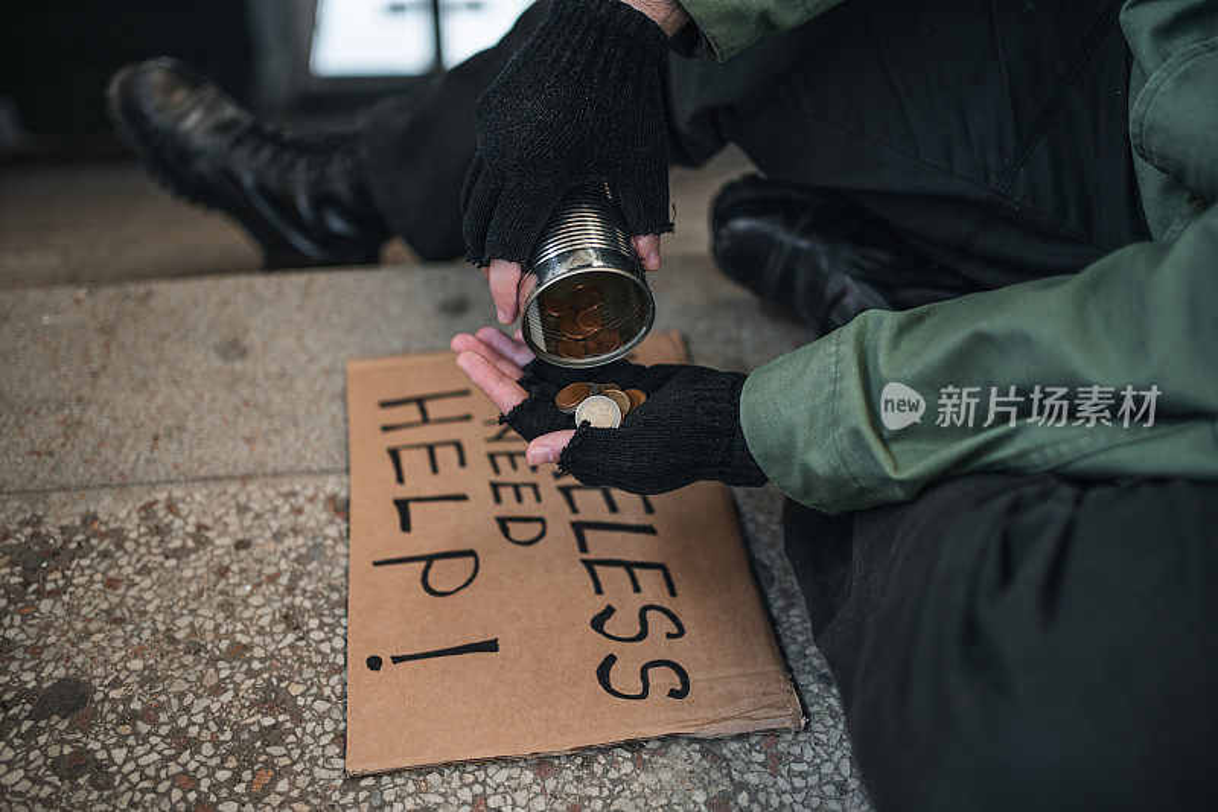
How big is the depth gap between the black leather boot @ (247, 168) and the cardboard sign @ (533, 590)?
Approximately 9.9 in.
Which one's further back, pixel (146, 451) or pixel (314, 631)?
My answer is pixel (146, 451).
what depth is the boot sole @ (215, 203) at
42.9 in or so.
